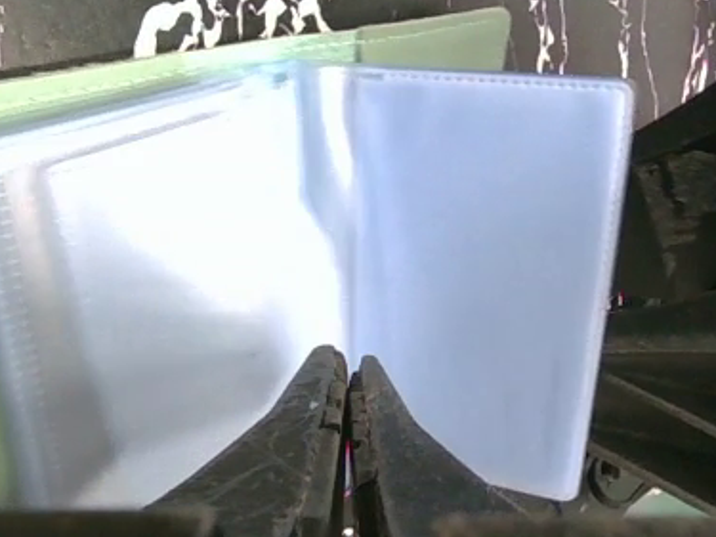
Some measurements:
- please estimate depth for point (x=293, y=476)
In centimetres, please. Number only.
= 8.6
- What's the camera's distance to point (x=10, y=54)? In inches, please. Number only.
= 4.9
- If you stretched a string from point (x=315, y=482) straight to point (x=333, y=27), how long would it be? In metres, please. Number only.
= 0.118
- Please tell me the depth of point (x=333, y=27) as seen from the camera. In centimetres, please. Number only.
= 17.7
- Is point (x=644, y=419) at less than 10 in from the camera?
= Yes.
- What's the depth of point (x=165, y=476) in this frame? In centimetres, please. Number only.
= 16.3
